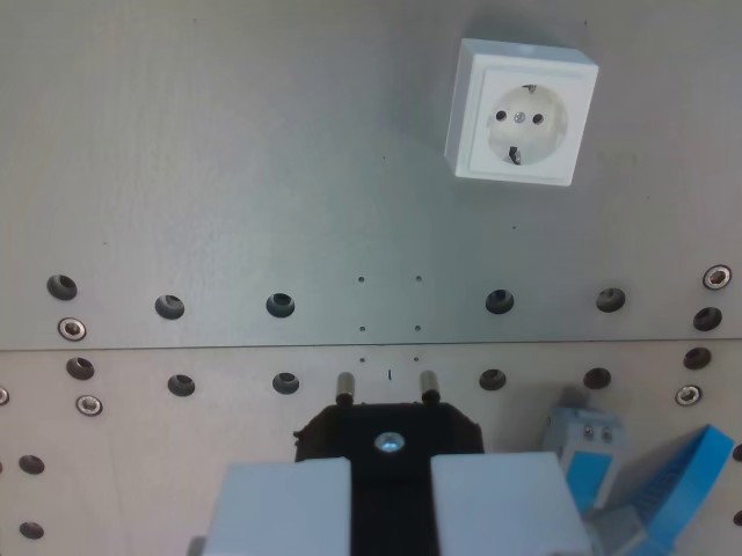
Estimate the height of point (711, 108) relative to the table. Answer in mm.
~0 millimeters.
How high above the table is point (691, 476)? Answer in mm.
~18 millimeters.
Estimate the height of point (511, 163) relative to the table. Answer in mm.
~51 millimeters.
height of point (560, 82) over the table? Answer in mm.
~53 millimeters.
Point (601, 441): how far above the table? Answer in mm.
~39 millimeters.
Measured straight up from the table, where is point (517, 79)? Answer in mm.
~53 millimeters.
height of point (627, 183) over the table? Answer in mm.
~0 millimeters.
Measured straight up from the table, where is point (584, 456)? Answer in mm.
~42 millimeters.
